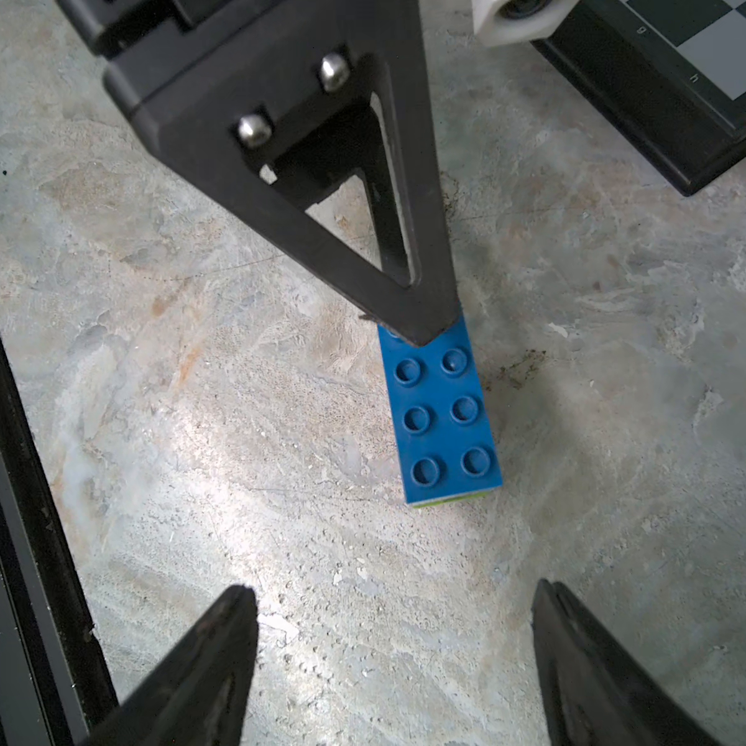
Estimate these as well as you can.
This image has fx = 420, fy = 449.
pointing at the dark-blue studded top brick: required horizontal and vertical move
Right by 1.9 cm / up by 0.5 cm
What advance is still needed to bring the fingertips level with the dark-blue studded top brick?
Approximately 6.9 cm
